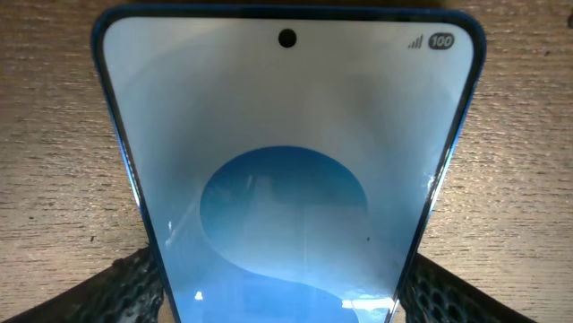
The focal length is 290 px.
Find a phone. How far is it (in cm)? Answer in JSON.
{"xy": [289, 107], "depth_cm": 6.0}
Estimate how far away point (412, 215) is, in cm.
7.4
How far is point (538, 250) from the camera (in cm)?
9.4
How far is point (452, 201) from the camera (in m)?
0.084
